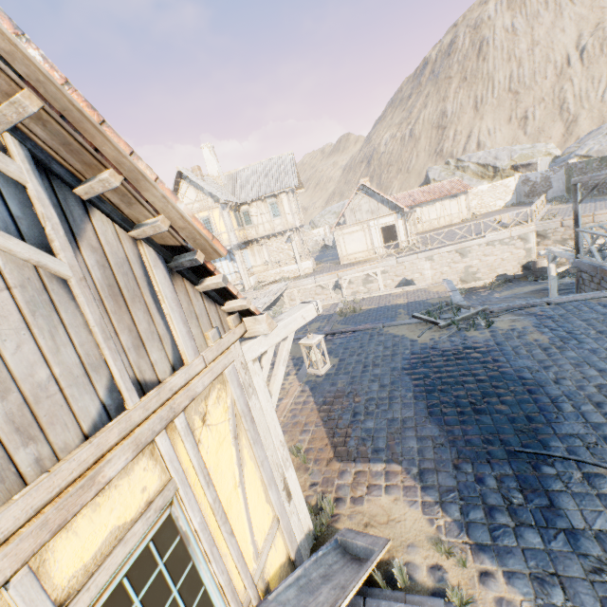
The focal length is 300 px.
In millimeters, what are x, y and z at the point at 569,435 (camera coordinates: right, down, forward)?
(3945, 1962, 4500)

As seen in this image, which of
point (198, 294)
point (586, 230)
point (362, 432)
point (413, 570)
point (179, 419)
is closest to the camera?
point (179, 419)

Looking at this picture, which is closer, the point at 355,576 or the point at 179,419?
the point at 179,419

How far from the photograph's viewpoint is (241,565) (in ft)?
8.54

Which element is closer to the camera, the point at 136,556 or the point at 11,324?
the point at 11,324

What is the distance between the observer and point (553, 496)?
376cm

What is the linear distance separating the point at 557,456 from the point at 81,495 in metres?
5.48

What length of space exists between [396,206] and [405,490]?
2298cm

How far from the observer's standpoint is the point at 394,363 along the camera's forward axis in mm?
7832

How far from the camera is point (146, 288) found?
2246 mm

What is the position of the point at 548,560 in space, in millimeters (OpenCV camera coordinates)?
(2564, 2683, 3174)

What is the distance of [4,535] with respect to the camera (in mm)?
1290

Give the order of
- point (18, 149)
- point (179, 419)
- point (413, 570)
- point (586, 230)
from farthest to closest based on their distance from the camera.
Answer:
1. point (586, 230)
2. point (413, 570)
3. point (179, 419)
4. point (18, 149)

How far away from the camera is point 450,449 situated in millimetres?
4836

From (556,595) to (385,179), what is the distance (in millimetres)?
78509

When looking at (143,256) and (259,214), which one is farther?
(259,214)

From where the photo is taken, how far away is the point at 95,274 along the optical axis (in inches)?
74.9

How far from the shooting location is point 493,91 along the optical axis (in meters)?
59.7

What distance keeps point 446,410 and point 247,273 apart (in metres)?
21.4

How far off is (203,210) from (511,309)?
803 inches

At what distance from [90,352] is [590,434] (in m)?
6.26

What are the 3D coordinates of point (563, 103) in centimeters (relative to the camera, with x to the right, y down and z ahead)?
(4150, -3182, 4838)

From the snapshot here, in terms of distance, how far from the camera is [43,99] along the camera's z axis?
58.5 inches
